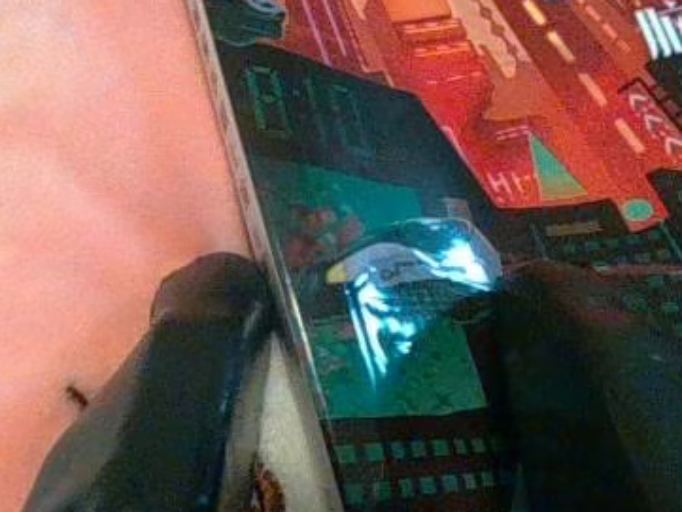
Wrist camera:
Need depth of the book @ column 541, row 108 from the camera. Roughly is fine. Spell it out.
five inches
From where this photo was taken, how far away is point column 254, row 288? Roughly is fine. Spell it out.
four inches
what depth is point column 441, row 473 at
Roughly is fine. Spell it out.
four inches
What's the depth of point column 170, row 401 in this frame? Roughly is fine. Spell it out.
three inches
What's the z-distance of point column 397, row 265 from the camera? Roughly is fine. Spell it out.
four inches
